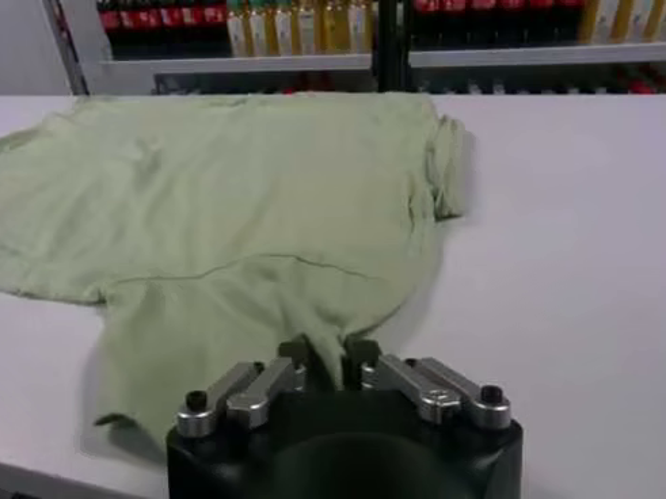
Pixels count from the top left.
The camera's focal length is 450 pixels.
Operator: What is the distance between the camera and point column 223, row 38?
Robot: around 1350 mm
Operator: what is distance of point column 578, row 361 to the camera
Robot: around 286 mm
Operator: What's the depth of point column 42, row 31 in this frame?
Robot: around 2116 mm
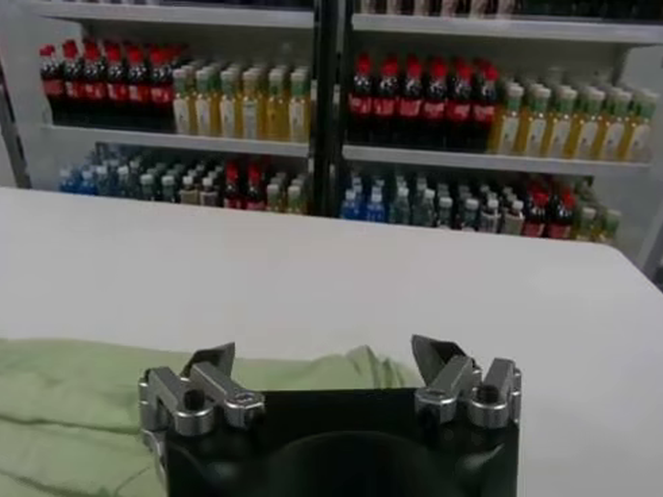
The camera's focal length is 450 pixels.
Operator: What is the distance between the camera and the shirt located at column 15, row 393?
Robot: around 361 mm
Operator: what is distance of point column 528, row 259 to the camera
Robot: around 624 mm
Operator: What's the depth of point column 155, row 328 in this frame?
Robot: around 447 mm
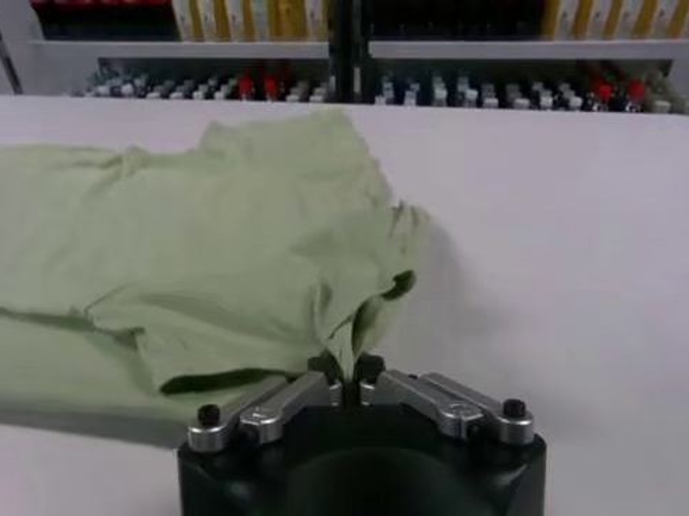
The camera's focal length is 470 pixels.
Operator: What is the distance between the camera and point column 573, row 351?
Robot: around 273 mm
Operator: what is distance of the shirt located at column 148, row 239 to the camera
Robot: around 371 mm
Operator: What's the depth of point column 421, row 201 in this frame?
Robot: around 412 mm
